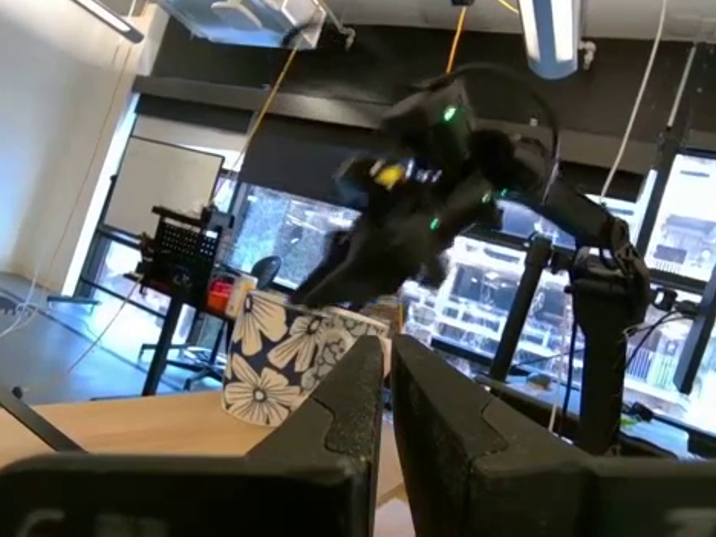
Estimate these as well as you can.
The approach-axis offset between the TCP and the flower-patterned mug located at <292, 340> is 27.9 cm.
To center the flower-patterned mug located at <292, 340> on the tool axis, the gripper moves 4.8 cm left and 14.8 cm down.
